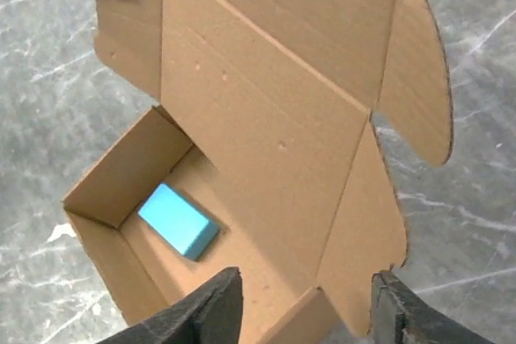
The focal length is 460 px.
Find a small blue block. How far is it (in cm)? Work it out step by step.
Pixel: (185, 228)
Opposite edges: (164, 238), (191, 205)
Span in pixels = sqrt((191 - 164)^2 + (238 - 205)^2) = 43 px
Actual span ≈ 2.9 cm
Distance = focal length * actual span / span in pixels = 460 * 2.9 / 43 = 31.0 cm
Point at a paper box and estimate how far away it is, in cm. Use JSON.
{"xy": [237, 122], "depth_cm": 22.5}
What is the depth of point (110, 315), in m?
0.320
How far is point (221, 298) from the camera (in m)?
0.117
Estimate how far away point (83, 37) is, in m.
0.452
